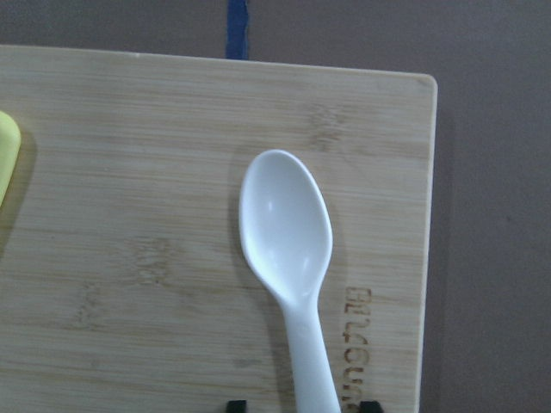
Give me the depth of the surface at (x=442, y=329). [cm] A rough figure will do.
17 centimetres
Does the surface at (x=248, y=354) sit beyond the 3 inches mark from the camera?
Yes
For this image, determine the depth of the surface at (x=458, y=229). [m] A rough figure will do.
0.17 metres
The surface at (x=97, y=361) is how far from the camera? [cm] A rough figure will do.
16 centimetres
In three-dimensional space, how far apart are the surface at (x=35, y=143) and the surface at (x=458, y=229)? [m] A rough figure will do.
0.18 metres
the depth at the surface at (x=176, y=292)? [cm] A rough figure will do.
16 centimetres
